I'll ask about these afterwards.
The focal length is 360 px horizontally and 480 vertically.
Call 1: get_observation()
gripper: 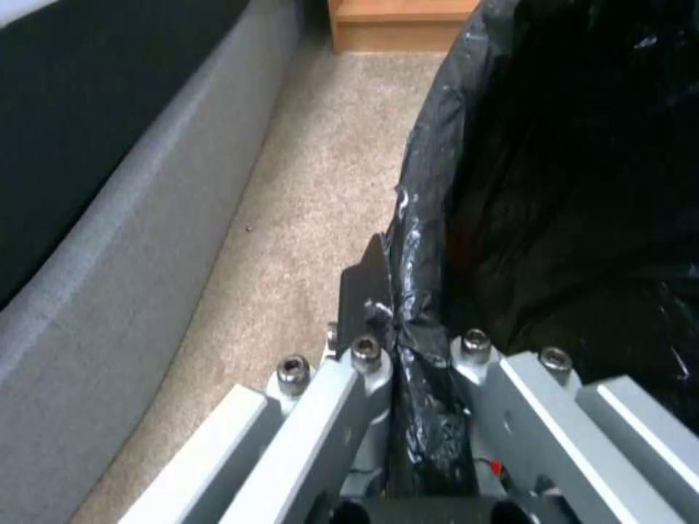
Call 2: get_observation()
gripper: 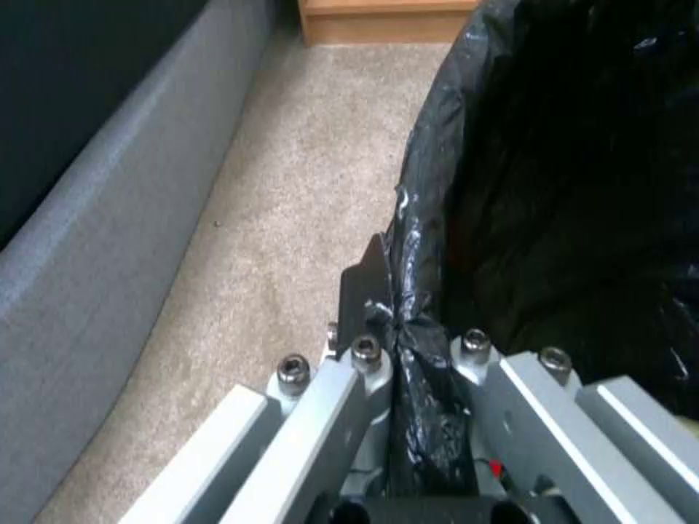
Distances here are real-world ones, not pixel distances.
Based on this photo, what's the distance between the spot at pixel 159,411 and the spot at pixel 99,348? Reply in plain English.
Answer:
My estimate is 8.6 cm.
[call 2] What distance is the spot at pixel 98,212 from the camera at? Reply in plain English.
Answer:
That's 38.0 cm.
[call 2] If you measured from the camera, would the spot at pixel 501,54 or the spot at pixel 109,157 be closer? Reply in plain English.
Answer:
That's the spot at pixel 501,54.
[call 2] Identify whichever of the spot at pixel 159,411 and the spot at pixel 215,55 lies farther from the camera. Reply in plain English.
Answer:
It's the spot at pixel 215,55.
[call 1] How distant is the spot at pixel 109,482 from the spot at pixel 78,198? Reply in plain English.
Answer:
About 24.4 cm, straight-line.
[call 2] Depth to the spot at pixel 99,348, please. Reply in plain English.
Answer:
I'd say 39.9 cm.
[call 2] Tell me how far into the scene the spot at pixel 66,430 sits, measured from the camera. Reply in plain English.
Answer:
I'd say 37.7 cm.
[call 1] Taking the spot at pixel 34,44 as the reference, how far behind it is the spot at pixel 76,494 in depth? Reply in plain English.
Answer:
The spot at pixel 76,494 sits 8.8 cm further back.
